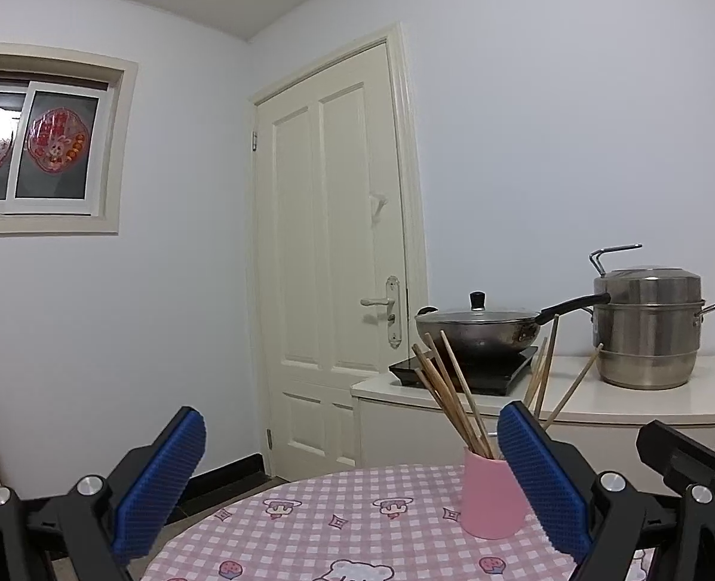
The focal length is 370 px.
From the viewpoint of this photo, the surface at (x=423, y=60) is 118.1 cm away.
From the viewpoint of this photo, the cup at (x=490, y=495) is 33.1 cm away.
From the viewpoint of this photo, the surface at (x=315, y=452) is 158.1 cm away.
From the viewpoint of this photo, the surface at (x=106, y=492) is 6.1 cm away.
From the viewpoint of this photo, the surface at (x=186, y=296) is 155.7 cm away.
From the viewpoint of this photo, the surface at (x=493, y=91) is 103.8 cm away.
